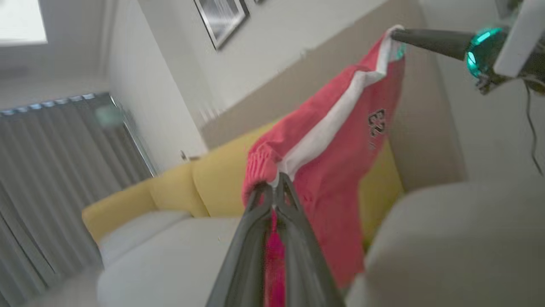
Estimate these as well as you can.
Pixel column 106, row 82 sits 2897mm from the camera.
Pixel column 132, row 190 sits 2241mm from the camera.
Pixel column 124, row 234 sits 1606mm from the camera.
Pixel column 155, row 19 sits 1599mm from the camera.
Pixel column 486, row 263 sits 277mm from the camera.
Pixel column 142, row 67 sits 1914mm from the camera.
